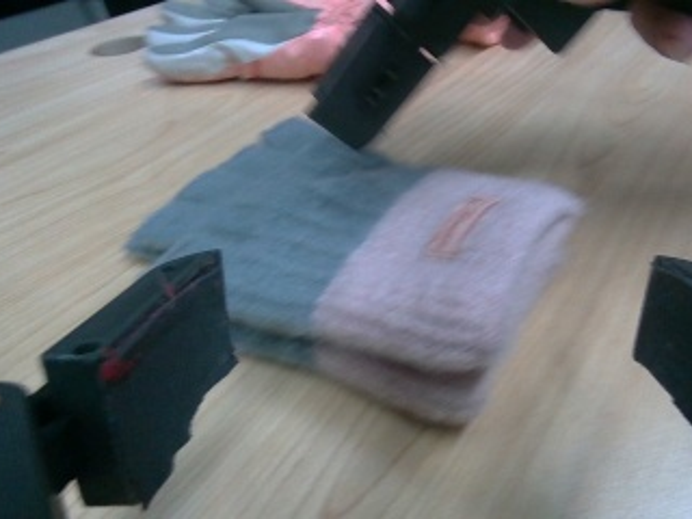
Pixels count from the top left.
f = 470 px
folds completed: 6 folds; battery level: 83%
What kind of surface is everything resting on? A light wood-grain tabletop
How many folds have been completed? 6 folds
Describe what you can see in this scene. A folded two-tone cloth, part blue-grey and part pale pink with a small label, lies on a table. Black gripper parts are visible around it, with one reaching in from above near the cloth. A pink and grey glove-like item lies further back.
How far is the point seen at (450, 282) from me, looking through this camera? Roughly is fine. Roughly 13 cm from the viewpoint.
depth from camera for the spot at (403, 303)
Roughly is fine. Roughly 13 cm from the viewpoint.
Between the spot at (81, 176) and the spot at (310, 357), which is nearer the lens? The spot at (310, 357) is the nearer one.
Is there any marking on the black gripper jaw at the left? Yes, it has a red smudge on it.
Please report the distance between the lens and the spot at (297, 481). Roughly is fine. Its depth is about 13 cm.
